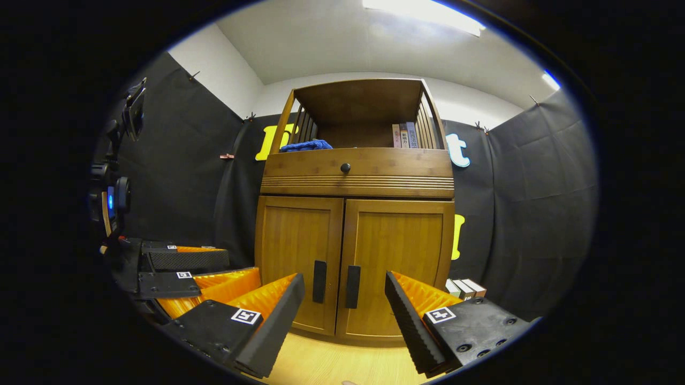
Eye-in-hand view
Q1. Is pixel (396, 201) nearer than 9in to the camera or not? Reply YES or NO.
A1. NO.

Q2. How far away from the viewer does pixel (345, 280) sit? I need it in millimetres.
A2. Roughly 396mm.

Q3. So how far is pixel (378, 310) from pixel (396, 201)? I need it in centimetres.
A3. Roughly 34.1cm.

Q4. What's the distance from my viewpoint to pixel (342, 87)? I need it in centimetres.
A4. Roughly 62.8cm.

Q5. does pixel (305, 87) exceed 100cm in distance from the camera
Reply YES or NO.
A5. NO.

